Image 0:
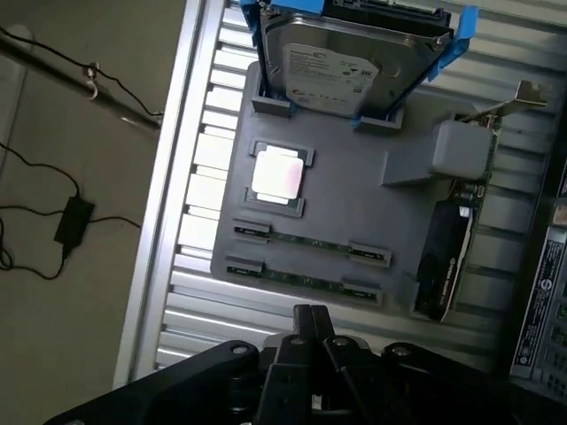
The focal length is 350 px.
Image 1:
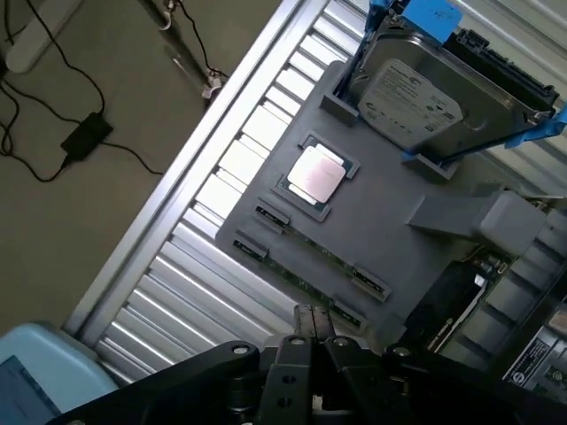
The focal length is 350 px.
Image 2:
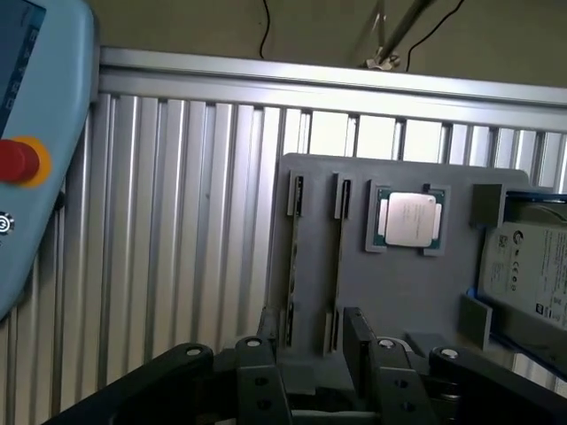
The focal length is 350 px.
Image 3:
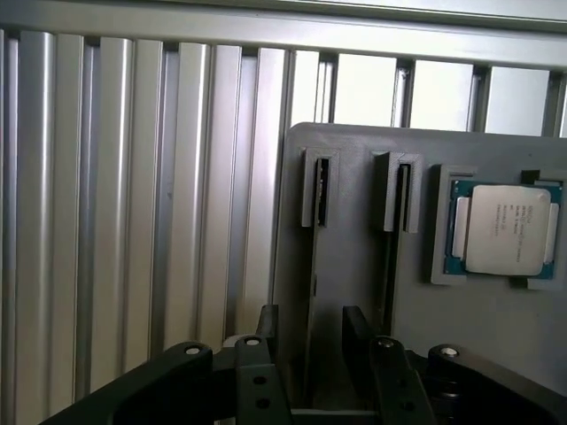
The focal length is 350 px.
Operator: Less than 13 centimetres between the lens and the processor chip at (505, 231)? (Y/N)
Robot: N
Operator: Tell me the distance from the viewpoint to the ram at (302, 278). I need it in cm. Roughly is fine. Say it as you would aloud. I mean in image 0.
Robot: thirty-three centimetres
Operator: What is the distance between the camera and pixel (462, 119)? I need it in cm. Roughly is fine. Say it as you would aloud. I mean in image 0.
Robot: twenty-seven centimetres
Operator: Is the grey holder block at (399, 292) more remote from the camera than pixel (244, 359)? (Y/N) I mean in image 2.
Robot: Y
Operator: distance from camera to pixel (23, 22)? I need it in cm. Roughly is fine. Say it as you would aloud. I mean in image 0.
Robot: one hundred sixteen centimetres
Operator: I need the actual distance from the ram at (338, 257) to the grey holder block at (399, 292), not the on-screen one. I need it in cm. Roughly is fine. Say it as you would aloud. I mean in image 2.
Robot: six centimetres
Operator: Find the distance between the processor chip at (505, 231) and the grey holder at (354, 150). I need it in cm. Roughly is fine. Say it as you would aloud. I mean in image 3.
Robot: eight centimetres
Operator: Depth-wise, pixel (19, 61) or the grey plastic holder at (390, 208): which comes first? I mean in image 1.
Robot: the grey plastic holder at (390, 208)
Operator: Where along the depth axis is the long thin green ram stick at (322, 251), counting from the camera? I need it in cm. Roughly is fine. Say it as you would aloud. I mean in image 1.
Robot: thirty-two centimetres
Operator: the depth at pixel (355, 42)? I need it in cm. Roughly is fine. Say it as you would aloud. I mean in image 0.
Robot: nineteen centimetres
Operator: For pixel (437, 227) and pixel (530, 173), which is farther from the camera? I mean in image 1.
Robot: pixel (530, 173)
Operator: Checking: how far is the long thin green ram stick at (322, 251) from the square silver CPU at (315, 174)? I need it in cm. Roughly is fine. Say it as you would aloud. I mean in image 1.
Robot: seven centimetres
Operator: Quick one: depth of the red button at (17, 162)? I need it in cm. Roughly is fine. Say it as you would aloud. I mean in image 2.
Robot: twenty-three centimetres
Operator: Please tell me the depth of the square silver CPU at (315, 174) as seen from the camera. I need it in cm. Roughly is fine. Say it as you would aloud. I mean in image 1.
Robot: thirty-one centimetres
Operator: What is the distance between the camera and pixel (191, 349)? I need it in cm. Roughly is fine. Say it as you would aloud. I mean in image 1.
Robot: thirty-four centimetres
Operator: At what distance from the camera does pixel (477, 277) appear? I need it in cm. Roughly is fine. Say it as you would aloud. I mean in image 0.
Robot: thirty-four centimetres
